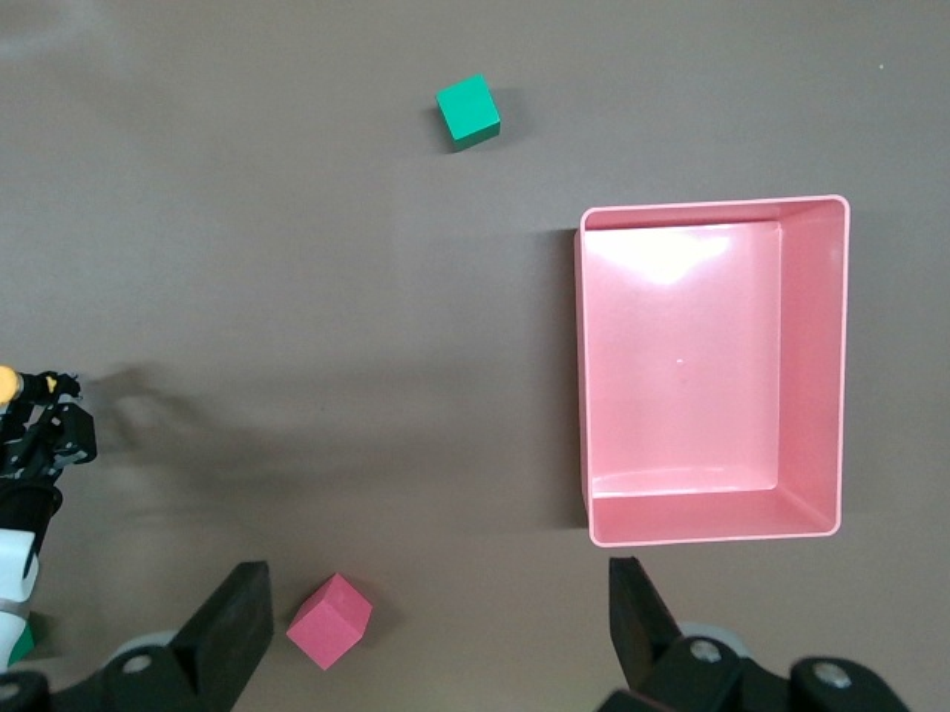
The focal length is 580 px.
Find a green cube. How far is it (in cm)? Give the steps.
Position in the image: (468, 111)
Endpoints: (456, 84), (481, 141)
Size in pixels = √((481 - 456)² + (141 - 84)²) = 62 px
Actual size ≈ 5.9 cm
Depth = focal length × actual size / size in pixels = 580 × 5.9 / 62 = 55.2 cm
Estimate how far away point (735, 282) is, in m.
0.62
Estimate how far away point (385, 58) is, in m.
0.59
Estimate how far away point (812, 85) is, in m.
0.59
